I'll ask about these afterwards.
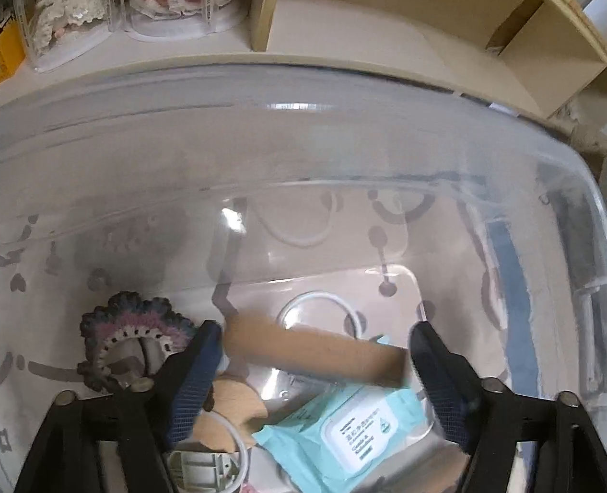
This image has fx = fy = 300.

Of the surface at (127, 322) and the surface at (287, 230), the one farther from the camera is the surface at (287, 230).
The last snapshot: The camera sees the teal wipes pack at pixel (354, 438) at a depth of 0.200 m.
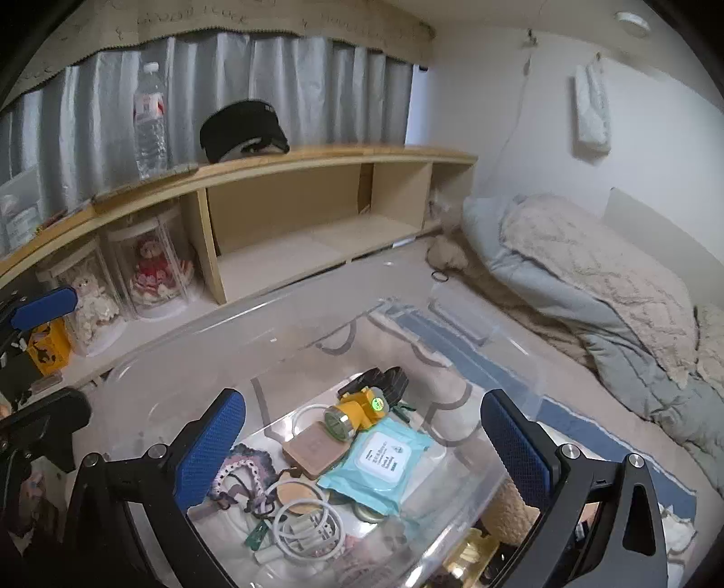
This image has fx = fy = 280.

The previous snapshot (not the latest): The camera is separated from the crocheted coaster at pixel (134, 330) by 0.199 m.
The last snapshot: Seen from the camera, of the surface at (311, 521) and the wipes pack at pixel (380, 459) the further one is the wipes pack at pixel (380, 459).
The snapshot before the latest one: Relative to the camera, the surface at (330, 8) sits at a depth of 0.408 m.
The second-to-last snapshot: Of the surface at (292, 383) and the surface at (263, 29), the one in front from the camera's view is the surface at (292, 383).
